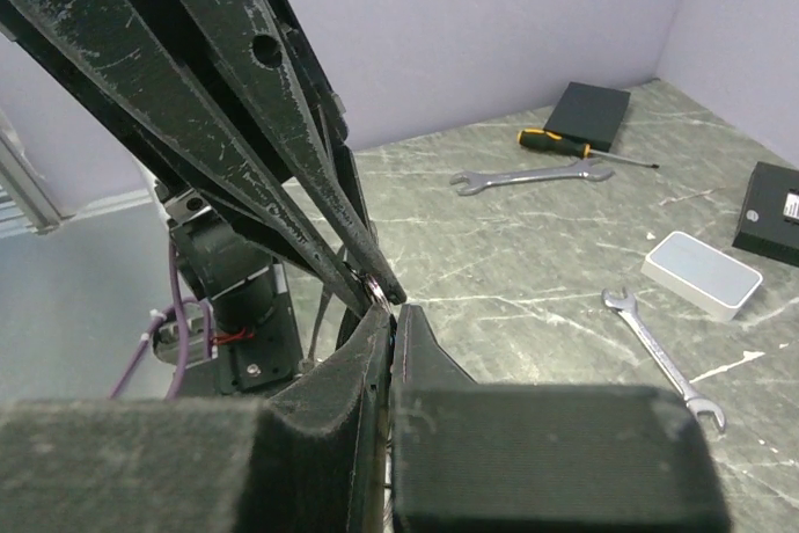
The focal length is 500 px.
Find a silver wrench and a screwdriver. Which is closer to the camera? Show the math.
Silver wrench: at (623, 304), depth ≈ 53.9 cm
Screwdriver: at (537, 139), depth ≈ 73.4 cm
Compare the depths: 53.9 < 73.4
Closer: silver wrench
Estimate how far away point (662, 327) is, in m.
0.519
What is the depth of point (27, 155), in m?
0.641
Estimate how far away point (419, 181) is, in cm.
71.3
